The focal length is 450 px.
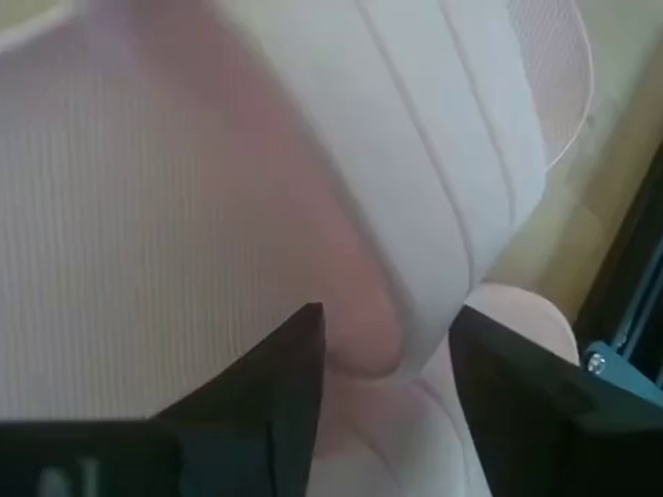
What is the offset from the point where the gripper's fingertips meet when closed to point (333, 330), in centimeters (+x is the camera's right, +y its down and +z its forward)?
(-1.6, 0.4, 1.3)

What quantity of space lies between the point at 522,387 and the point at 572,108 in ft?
0.562

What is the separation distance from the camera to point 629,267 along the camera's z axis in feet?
0.701

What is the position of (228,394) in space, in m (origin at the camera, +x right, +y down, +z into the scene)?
(-0.014, 0.020, 0.062)

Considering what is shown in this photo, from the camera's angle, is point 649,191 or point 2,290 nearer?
point 2,290

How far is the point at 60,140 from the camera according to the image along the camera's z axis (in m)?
0.108

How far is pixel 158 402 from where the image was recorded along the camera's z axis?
114 millimetres

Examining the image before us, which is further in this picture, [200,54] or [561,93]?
[561,93]

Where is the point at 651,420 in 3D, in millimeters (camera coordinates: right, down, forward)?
(35, 19, 48)

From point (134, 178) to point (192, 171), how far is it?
0.047 ft

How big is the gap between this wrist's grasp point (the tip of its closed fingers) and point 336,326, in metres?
0.020

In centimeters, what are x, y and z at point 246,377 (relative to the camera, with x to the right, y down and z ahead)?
(-1.2, 1.9, 6.6)

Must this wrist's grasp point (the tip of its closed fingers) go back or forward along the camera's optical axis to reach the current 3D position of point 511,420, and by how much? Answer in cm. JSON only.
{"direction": "back", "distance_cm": 2.9}

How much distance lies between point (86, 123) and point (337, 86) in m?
0.065

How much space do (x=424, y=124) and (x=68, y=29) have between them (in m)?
0.088

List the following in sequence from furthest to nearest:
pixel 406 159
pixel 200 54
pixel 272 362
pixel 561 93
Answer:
pixel 561 93 > pixel 200 54 > pixel 406 159 > pixel 272 362

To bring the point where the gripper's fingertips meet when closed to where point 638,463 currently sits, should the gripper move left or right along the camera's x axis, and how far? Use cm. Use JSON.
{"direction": "right", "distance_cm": 1.9}

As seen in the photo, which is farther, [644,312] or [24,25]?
[644,312]

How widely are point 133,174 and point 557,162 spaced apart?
0.175 m

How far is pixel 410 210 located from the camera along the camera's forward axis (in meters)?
0.095

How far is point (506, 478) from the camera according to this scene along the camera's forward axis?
84 mm

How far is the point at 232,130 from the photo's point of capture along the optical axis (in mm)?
126

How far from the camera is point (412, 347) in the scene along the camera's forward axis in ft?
0.342

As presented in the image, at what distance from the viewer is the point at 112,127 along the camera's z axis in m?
0.114

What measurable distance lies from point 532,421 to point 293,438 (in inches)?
1.54

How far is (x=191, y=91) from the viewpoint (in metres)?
0.121

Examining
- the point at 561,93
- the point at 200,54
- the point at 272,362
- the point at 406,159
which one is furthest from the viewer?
the point at 561,93
